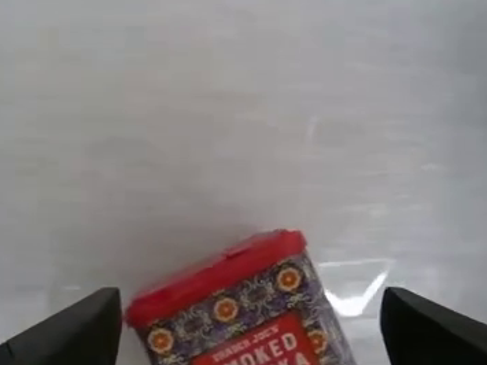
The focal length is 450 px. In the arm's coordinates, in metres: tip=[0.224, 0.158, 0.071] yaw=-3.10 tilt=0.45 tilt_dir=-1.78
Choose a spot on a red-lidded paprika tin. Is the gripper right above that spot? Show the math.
Red-lidded paprika tin: at (235, 324)
Where the gripper would land: (238, 302)
Gap right in the image: about -0.001 m
Gap up in the image: about -0.007 m
Image right, in the arm's axes = (cos(yaw), sin(yaw)) = (cos(-3.10), sin(-3.10)) = (-0.999, -0.042)
Image up, in the arm's axes = (-sin(yaw), cos(yaw)) = (0.042, -0.999)
Move = gap right * image right + gap up * image up = -0.001 * (-0.999, -0.042) + (-0.007) * (0.042, -0.999) = (0.001, 0.007) m
Goal = tip + move = (0.224, 0.158) + (0.001, 0.007) = (0.225, 0.165) m
Length of the move = sqrt(0.001^2 + 0.007^2) = 0.007 m
Lined up (within 0.02 m)? 0.007 < 0.02, so yes
